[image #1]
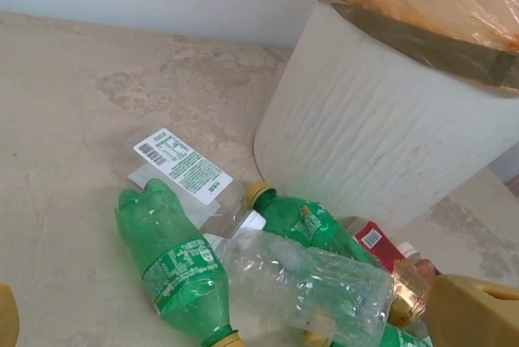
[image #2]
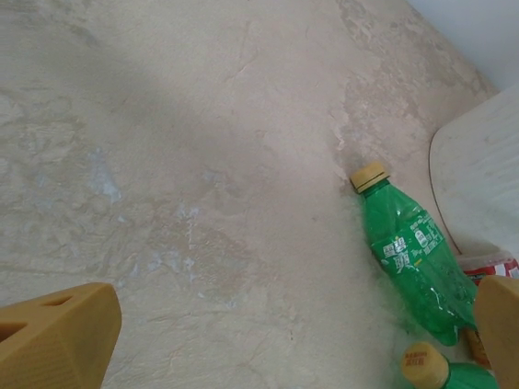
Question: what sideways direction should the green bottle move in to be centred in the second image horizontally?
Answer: left

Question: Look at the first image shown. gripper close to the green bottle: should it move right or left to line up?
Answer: left

